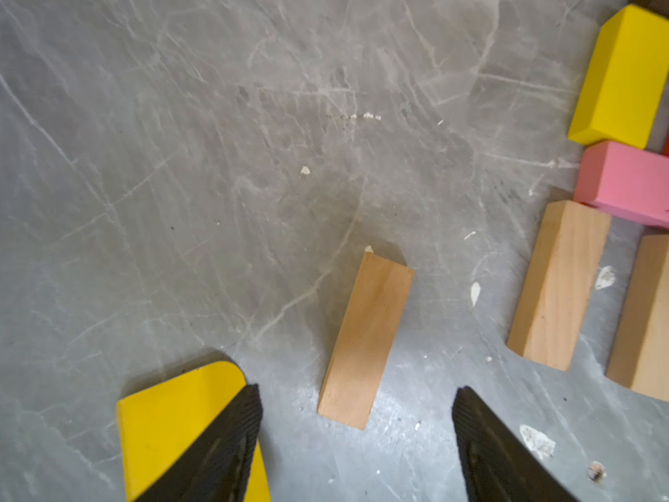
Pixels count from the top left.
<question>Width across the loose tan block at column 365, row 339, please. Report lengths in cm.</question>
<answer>2.6</answer>
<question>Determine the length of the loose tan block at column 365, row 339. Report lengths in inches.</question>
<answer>3.0</answer>
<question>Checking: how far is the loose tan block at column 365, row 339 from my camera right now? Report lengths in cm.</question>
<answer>13.1</answer>
